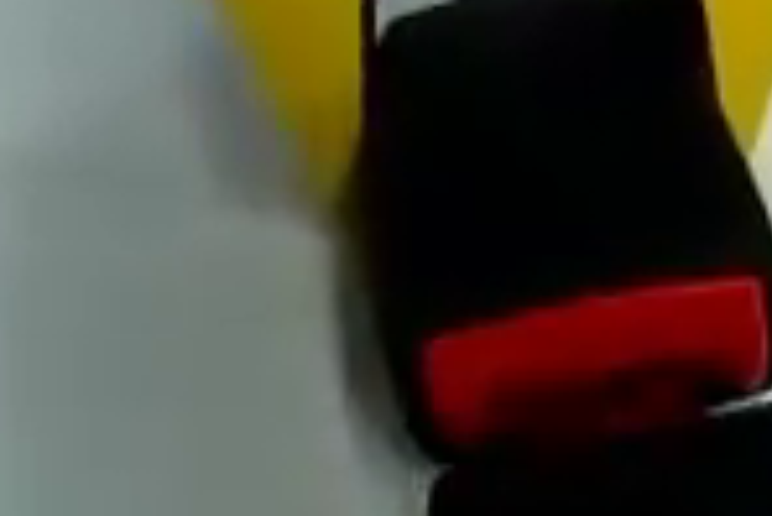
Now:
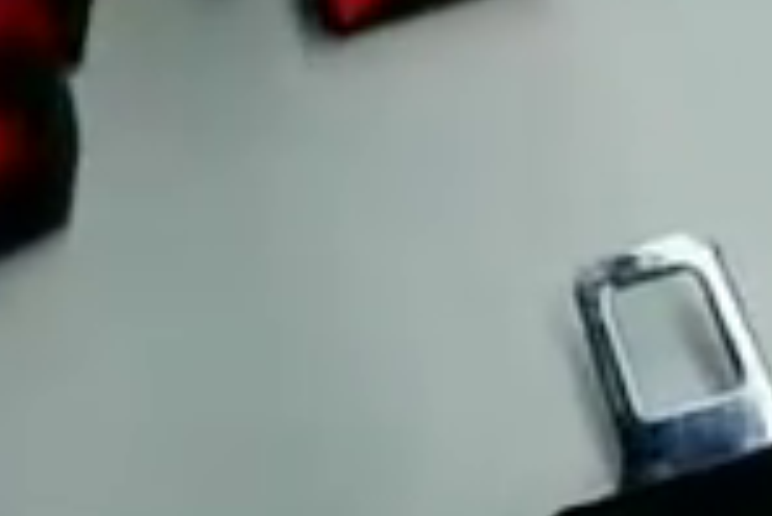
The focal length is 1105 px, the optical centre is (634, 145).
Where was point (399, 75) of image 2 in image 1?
out of view
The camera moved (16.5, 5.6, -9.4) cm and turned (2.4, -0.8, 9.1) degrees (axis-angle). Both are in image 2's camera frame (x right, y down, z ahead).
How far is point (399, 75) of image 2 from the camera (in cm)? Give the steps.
Match in image 1: out of view, so can't triangulate
Depth ≈ 21.9 cm
